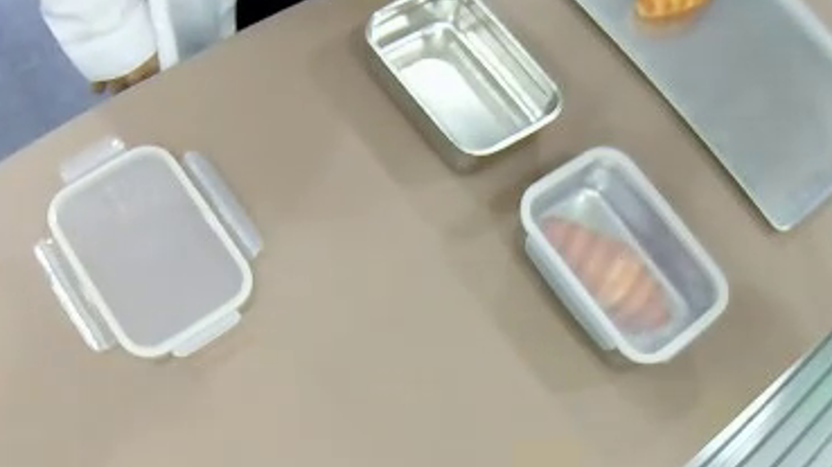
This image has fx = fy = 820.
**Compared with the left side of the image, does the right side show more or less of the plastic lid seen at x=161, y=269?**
Less.

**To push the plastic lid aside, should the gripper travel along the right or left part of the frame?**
Left.

